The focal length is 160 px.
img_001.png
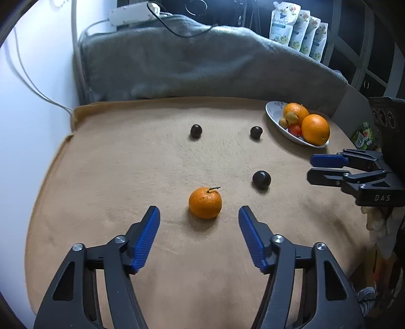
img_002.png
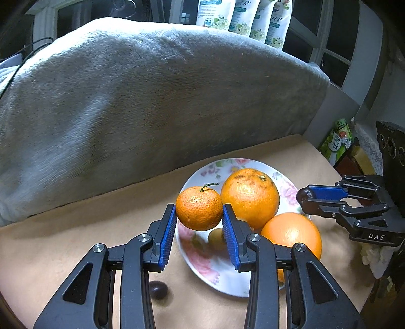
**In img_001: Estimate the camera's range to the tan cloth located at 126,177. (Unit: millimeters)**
201 millimetres.

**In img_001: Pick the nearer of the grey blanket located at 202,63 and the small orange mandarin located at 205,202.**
The small orange mandarin.

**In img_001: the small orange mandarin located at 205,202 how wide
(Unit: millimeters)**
36 millimetres.

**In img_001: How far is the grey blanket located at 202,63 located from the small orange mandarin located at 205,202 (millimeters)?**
281 millimetres.

